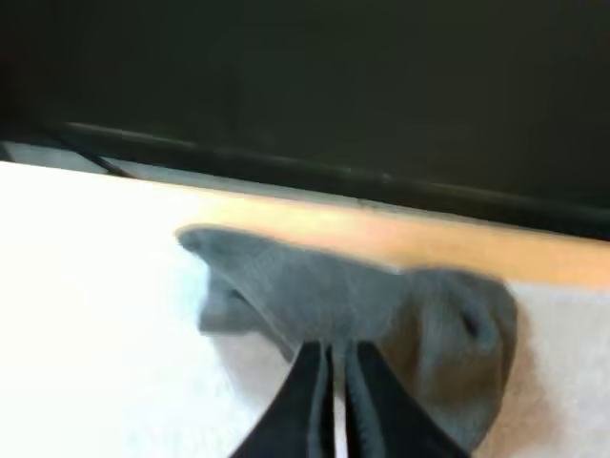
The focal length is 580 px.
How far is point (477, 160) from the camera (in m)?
0.568
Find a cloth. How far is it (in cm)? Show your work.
Location: (441, 324)
Edge pixels: (184, 230), (507, 376)
Size in the image = √((507 − 184)² + (376 − 230)²) = 354 px
Real size ≈ 23.3 cm
Depth = focal length × real size ÷ size in the image = 580 × 23.3 ÷ 354 = 38.2 cm
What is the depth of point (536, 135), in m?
0.540
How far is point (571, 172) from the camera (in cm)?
55.6
